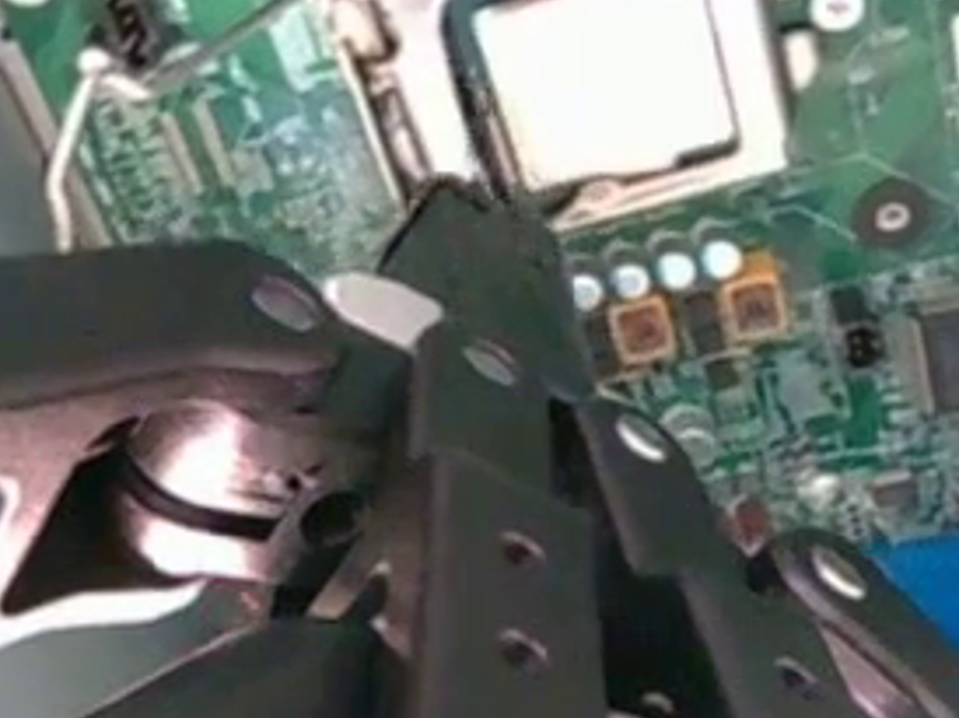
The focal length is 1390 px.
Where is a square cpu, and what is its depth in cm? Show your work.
Position in the image: (607, 85)
Endpoints: (500, 112), (716, 42)
Size in the image = √((716 − 500)² + (112 − 42)²) = 227 px
Real size ≈ 3.4 cm
Depth = focal length × real size / size in the image = 1390 × 3.4 / 227 = 20.8 cm
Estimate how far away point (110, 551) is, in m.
0.11
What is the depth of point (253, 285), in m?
0.12
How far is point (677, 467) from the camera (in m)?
0.13
